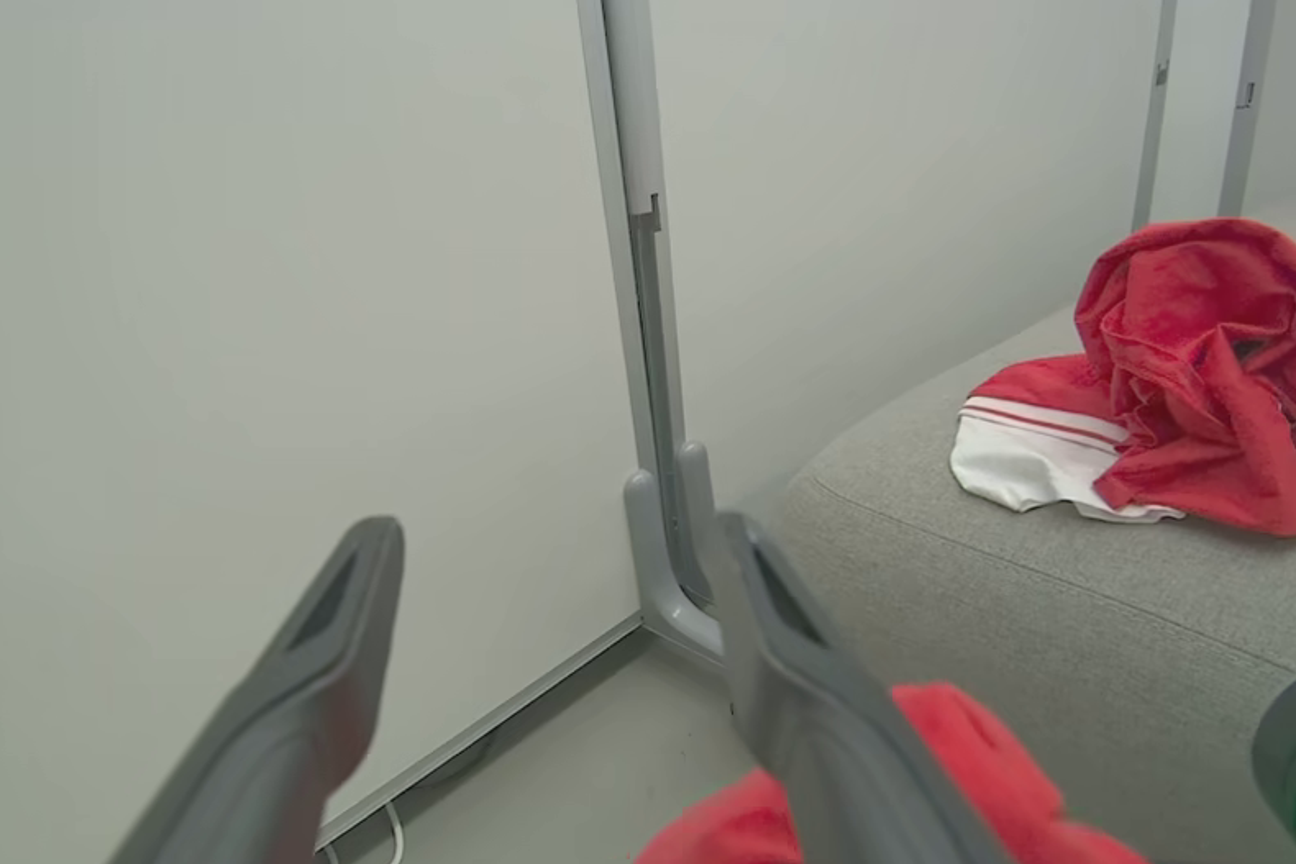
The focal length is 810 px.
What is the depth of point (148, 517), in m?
0.545
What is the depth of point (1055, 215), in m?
1.255
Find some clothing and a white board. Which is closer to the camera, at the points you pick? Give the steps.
Clothing: at (1201, 417), depth ≈ 40.8 cm
White board: at (71, 281), depth ≈ 48.1 cm
Comparison: 40.8 < 48.1
Answer: clothing
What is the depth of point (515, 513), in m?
0.747
